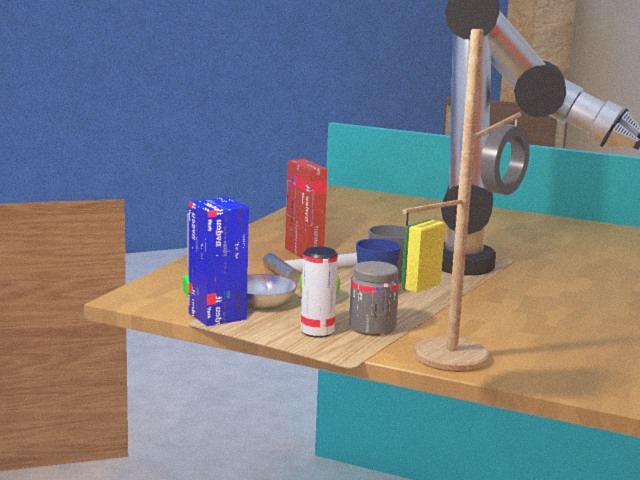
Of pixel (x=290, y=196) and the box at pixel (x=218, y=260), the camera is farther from pixel (x=290, y=196).
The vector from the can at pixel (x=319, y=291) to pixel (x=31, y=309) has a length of 1.24 metres.
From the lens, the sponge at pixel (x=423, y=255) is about 1.38 metres away.
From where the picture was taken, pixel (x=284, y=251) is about 2.04 metres away.
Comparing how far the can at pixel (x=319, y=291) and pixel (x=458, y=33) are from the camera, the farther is pixel (x=458, y=33).
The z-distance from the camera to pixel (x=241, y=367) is 3.39 metres.
